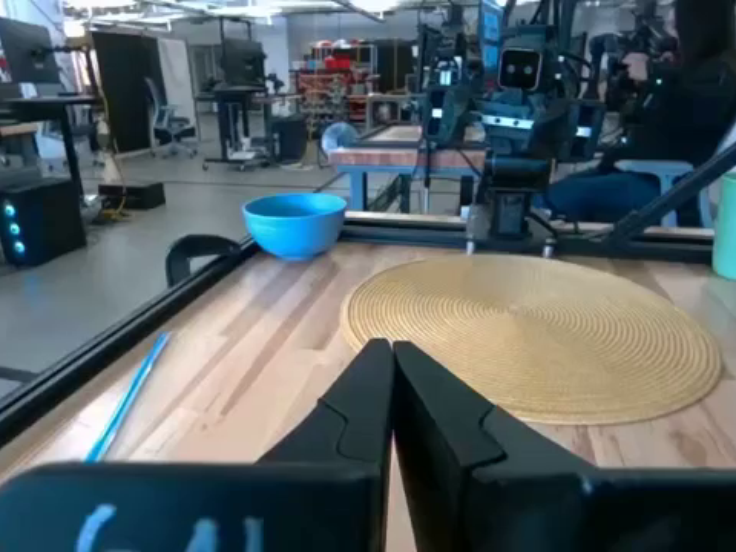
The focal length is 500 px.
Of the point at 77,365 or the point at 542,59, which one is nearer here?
the point at 77,365

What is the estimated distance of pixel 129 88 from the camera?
451.6 cm

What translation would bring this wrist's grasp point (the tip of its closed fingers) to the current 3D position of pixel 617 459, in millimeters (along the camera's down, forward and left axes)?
(101, 219, -157)

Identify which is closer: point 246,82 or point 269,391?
point 269,391

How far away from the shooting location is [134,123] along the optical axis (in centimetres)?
461.6

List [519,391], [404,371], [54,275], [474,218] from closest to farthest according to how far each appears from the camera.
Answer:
1. [404,371]
2. [519,391]
3. [474,218]
4. [54,275]

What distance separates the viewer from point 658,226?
73.2 centimetres

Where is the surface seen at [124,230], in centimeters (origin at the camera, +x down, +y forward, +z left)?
(-36.2, 390.9, 194.8)

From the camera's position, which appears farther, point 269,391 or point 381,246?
point 381,246

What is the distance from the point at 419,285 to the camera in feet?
1.952

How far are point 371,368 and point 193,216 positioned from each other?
439.4 cm

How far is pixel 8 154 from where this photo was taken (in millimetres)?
3358

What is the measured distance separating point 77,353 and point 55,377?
0.040 meters

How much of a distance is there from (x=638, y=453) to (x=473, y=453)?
33.5 centimetres

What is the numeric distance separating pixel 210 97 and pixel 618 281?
4875mm

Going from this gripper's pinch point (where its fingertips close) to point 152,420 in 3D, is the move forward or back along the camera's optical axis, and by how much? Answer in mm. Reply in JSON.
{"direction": "forward", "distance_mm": 266}

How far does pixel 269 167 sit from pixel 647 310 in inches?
195.26

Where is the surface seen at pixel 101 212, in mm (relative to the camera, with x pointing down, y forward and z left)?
(-556, 4258, 2328)

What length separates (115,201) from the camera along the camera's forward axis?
14.592 feet

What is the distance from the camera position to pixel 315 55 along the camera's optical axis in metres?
4.742

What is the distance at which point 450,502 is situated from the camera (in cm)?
6.8

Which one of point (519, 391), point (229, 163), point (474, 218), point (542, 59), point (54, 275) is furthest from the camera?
point (229, 163)

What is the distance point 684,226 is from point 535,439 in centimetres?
80.7

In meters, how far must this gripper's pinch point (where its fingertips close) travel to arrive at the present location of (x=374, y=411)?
0.038

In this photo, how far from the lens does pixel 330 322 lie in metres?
0.521

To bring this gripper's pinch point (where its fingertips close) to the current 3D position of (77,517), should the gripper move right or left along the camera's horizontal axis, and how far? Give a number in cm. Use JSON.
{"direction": "left", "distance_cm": 2.7}

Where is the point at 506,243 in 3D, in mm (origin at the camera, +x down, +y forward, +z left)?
(-47, 713, -197)
